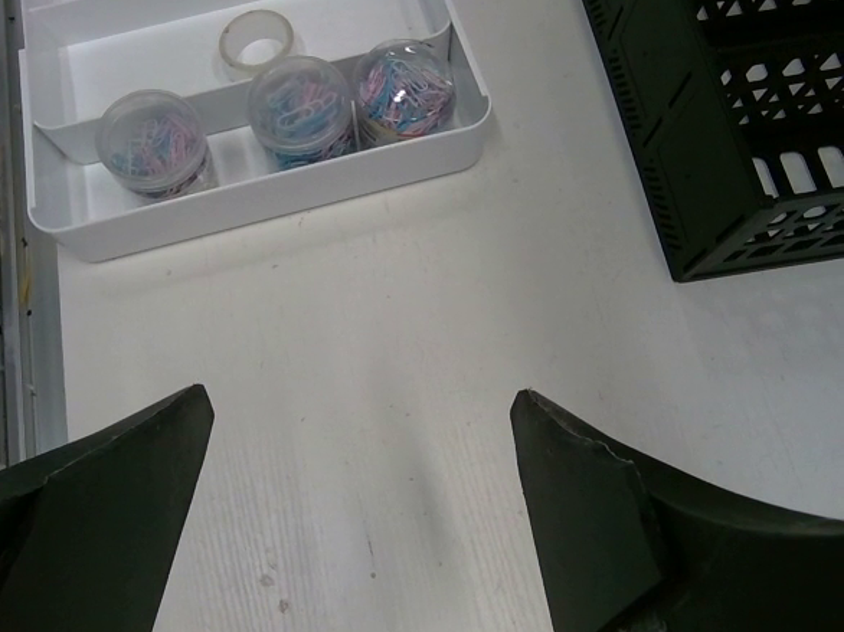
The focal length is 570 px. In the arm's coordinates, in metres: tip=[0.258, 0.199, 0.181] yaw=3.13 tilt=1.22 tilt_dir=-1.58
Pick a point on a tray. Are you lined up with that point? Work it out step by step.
Tray: at (113, 43)
Spot straight below the gripper: (377, 471)
Offset right in the image ≈ -0.190 m
Offset up in the image ≈ 0.292 m
Image right, in the arm's axes = (cos(yaw), sin(yaw)) = (cos(3.13), sin(3.13)) = (-1.000, 0.012)
Image up, in the arm's axes = (-sin(yaw), cos(yaw)) = (-0.012, -1.000)
Move = offset right · image right + offset up · image up = -0.190 · (-1.000, 0.012) + 0.292 · (-0.012, -1.000) = (0.186, -0.294) m
New position = tip + move = (0.258, 0.199) + (0.186, -0.294) = (0.444, -0.095) m
Distance to move = √(0.186² + (-0.294)²) = 0.348 m
Lined up (within 0.02 m)? 0.348 ≥ 0.02, so no
